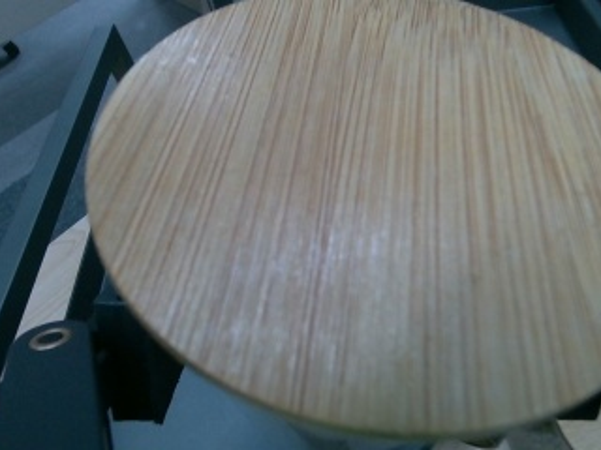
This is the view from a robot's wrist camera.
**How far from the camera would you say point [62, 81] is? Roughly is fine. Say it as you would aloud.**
One hundred sixty-five centimetres

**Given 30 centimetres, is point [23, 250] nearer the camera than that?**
Yep

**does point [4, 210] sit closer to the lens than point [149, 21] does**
Yep

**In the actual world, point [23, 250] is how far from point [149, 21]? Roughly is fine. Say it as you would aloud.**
One hundred ninety-nine centimetres

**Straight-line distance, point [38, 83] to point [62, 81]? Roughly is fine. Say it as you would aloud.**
Eleven centimetres

